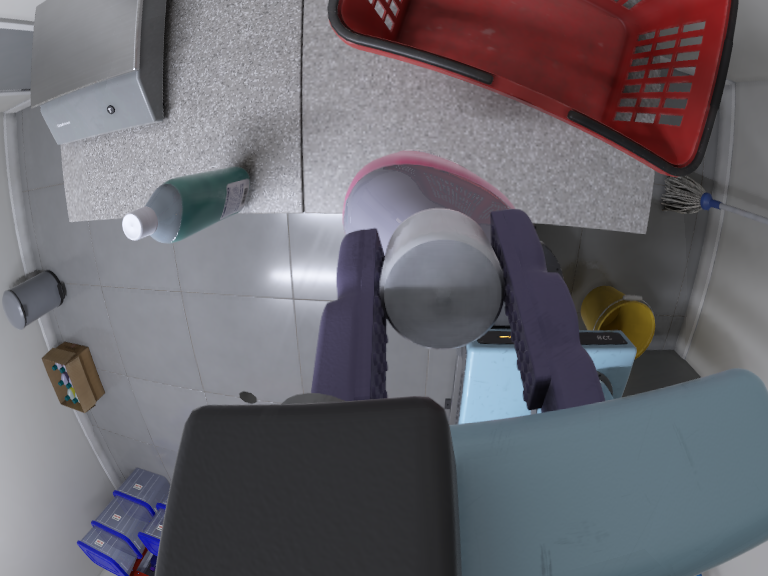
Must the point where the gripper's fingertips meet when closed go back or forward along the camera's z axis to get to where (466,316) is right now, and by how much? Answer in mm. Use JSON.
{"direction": "back", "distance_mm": 21}

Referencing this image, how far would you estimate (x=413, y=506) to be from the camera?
0.097 feet

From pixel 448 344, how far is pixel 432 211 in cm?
4.0

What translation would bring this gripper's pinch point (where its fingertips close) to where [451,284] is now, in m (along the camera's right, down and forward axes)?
(0.017, 0.012, -0.024)

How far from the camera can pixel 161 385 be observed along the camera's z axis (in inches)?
77.87

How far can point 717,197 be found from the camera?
122.8 centimetres

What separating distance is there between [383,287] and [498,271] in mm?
29

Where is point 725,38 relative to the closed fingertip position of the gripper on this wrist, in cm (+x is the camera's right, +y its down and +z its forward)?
(39.1, -27.3, 13.0)

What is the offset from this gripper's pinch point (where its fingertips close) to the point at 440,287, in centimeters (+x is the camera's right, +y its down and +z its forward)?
(1.4, 1.3, -2.3)

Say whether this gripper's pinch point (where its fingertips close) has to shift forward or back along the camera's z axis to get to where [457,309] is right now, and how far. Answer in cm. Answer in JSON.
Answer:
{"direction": "back", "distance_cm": 2.2}

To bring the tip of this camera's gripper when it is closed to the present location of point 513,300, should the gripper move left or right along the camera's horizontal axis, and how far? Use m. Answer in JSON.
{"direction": "right", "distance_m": 0.030}

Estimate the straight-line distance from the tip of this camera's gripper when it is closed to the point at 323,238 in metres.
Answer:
1.462

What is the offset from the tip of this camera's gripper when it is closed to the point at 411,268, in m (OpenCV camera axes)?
(0.007, 0.008, -0.024)

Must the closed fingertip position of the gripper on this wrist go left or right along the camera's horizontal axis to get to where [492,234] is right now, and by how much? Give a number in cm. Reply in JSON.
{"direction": "right", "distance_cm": 3.1}

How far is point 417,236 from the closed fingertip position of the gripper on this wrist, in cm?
2.6

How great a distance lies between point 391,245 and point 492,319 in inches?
1.37

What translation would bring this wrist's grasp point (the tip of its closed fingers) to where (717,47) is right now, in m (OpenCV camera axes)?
(0.383, -0.263, 0.143)

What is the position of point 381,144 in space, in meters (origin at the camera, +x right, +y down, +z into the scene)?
(-0.004, -0.222, 0.569)

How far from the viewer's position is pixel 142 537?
6.003ft

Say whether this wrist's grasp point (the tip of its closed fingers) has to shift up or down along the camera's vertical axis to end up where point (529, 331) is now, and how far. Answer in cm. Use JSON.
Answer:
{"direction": "down", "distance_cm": 2.2}
